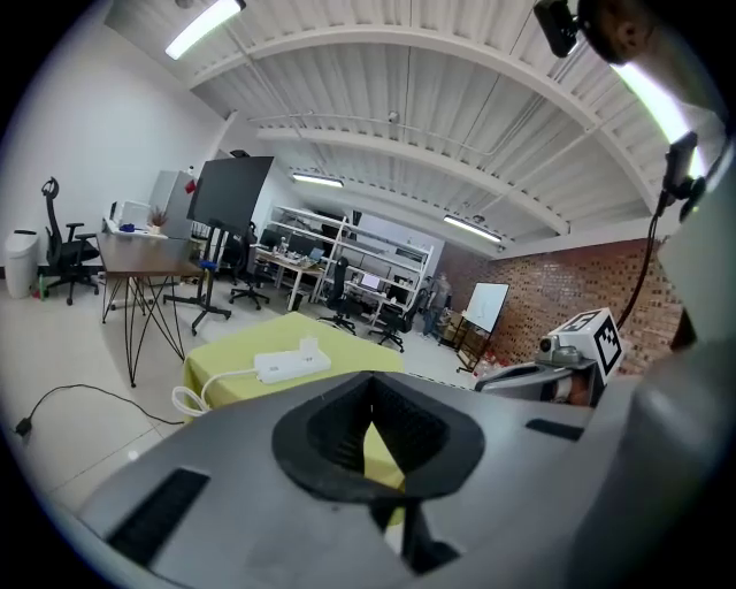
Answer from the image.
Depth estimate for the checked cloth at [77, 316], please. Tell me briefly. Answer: I don't see any checked cloth in this image.
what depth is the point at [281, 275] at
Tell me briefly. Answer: Seen from the camera, the point at [281, 275] lies at a depth of 3.58 m.
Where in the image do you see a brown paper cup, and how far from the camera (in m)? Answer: I can't spot any brown paper cup.
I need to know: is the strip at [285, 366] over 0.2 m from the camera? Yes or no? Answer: Yes.
